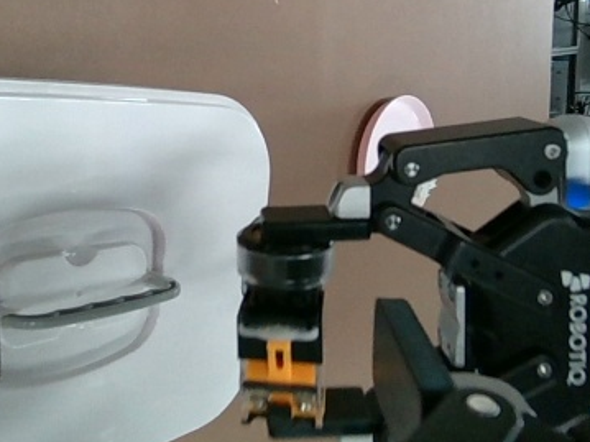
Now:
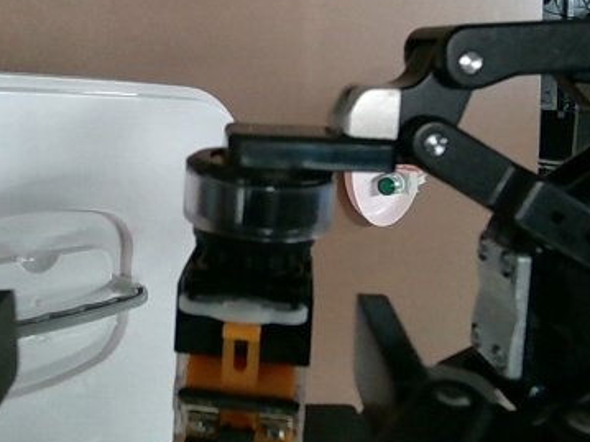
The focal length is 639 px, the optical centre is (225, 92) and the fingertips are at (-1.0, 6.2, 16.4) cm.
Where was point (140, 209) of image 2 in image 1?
[172, 210]
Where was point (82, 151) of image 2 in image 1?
[120, 155]
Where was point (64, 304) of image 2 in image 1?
[104, 295]
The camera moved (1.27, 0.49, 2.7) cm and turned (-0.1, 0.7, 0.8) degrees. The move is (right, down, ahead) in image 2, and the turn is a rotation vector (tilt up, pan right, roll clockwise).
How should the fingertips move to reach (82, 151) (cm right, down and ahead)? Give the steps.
Same point in image 1: (120, 155)
Lens distortion: small
With the camera's turn undone = (120, 155) rotated by (0.1, -0.7, -0.8) degrees = (113, 156)
Shift in x = 113 - 82 = 31 px
Pixels from centre = 113 - 225 = -112 px
Depth = (focal length * move right - pixels from centre * move ahead) / shift = (639 * 1.27 - (-112) * 2.7) / 31 = (811.53 - (-302.4)) / 31 = 1113.93 / 31 = 35.9 cm
Right of the camera = (x - centre x) * depth / focal length = (82 - 225) * 35.9 / 639 = -8.0 cm
Down from the camera = (y - centre y) * depth / focal length = (151 - 92) * 35.9 / 639 = 3.3 cm
Offset = (right, down, depth) - fingertips = (-8.0, 3.3, 35.9) - (-1.0, 6.2, 16.4) = (-7.0, -2.9, 19.5) cm
Is that point where the fingertips would close? no
